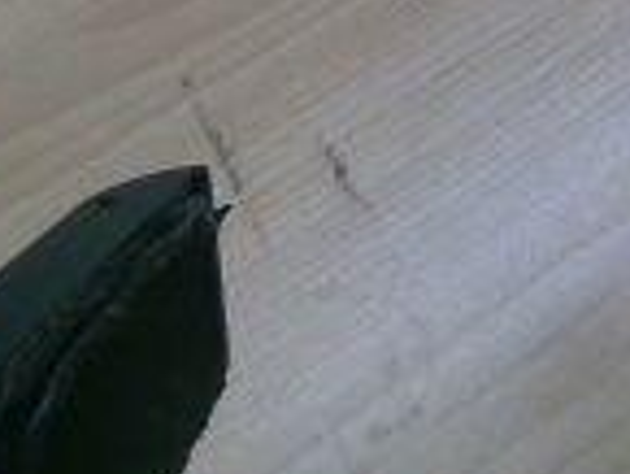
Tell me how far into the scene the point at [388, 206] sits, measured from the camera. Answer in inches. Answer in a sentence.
Measured from the camera, the point at [388, 206] is 7.5 in away.
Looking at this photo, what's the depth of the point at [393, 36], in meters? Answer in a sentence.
Seen from the camera, the point at [393, 36] lies at a depth of 0.194 m.
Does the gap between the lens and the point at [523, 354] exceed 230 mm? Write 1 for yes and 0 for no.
0
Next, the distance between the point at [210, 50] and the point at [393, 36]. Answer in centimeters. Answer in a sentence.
The Euclidean distance from the point at [210, 50] to the point at [393, 36] measures 4.2 cm.
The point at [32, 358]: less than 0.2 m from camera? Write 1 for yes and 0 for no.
1
